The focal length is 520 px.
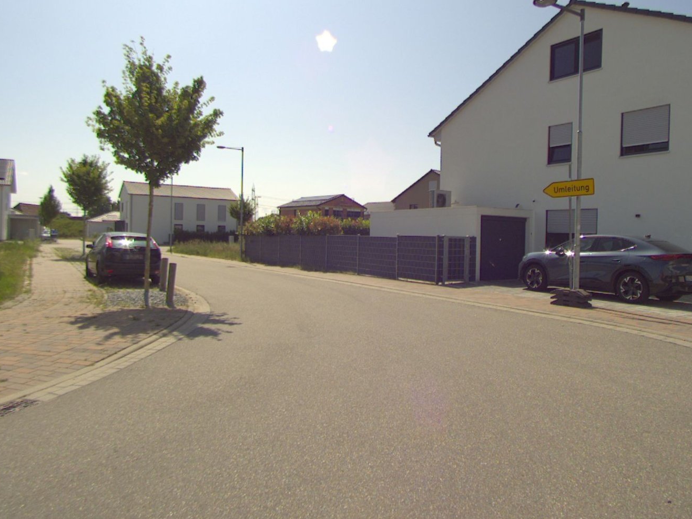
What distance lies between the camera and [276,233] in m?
26.5

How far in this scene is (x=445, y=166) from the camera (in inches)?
880

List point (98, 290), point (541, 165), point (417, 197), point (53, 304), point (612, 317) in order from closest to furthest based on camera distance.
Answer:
point (612, 317) < point (53, 304) < point (98, 290) < point (541, 165) < point (417, 197)

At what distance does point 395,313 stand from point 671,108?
1078cm

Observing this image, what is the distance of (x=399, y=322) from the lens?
9423 millimetres

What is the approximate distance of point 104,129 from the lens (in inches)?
472

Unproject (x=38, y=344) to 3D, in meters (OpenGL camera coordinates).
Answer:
(-4.19, -1.11, -7.27)

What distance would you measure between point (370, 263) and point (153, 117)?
9804 millimetres

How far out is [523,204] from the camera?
1899 cm

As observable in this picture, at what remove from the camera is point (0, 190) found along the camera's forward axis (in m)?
56.6

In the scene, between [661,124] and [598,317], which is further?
[661,124]

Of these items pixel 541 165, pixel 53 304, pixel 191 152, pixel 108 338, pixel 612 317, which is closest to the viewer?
pixel 108 338

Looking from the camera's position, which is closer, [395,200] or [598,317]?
[598,317]

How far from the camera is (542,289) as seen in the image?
561 inches

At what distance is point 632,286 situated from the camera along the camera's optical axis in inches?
480

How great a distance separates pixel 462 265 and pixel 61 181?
23008 mm

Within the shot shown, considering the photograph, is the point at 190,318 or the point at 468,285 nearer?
the point at 190,318

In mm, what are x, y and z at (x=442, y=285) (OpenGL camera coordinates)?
(2859, -728, -15341)

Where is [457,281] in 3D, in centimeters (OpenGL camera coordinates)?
(350, -66, -1638)

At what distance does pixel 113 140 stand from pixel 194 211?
5892 cm

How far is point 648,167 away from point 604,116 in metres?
2.18

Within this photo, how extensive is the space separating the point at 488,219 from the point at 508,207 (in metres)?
0.92

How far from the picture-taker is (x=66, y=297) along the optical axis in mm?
11791
